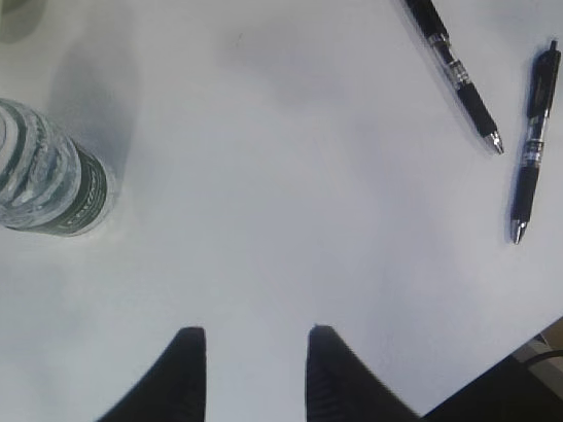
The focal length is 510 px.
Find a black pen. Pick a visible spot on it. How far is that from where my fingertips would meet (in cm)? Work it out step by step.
Where the fingertips would meet: pixel (256, 362), depth ≈ 12.0 cm
Black pen: pixel (547, 66), depth ≈ 36.3 cm
Forward = object depth - fingertip depth = 36.3 - 12.0 = 24.3 cm
Right of the fingertips ≈ 21.0 cm
Down from the fingertips ≈ -14.7 cm
Total distance = √(forward² + right² + down²) = √(24.3² + 21.0² + (-14.7)²) = 35.3 cm
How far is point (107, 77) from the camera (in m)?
0.37
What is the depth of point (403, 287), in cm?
36.0
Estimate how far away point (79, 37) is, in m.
0.37
